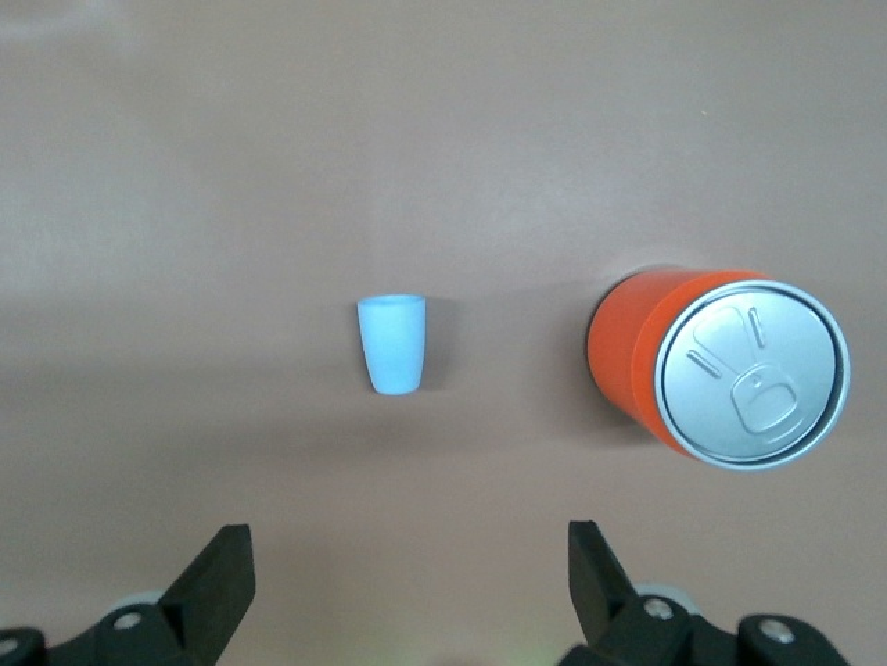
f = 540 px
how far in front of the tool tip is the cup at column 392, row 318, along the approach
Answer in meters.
Approx. 0.427 m.
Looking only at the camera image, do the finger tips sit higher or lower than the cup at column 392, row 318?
The finger tips are lower in the camera image.
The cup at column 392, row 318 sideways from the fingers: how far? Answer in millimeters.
Approximately 44 mm to the left.
